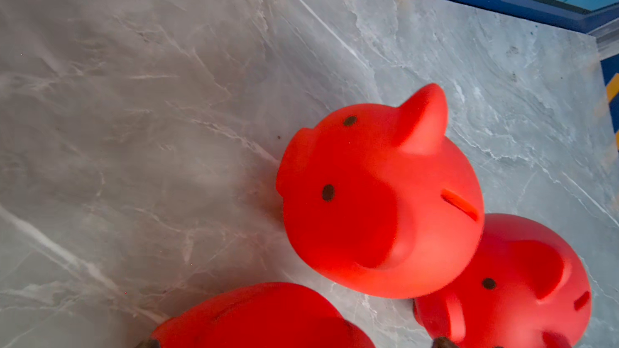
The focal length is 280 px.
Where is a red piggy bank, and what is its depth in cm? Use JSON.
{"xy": [380, 191], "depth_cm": 11.5}
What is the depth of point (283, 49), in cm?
21.8
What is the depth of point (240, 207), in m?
0.192
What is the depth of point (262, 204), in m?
0.198
